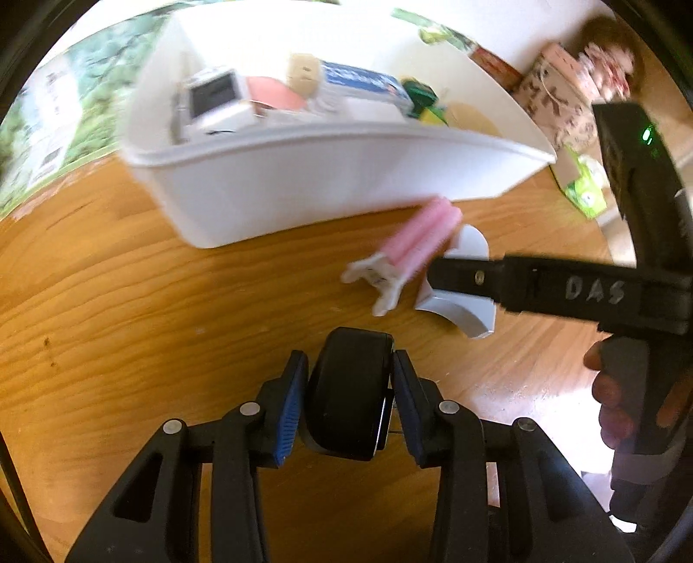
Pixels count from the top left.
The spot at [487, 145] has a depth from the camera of 122 mm.
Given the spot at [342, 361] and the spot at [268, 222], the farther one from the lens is the spot at [268, 222].
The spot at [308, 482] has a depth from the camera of 117 mm.
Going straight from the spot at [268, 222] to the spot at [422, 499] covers 197 mm.
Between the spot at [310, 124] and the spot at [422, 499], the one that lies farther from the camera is the spot at [422, 499].
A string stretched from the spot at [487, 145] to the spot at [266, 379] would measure 180 mm.
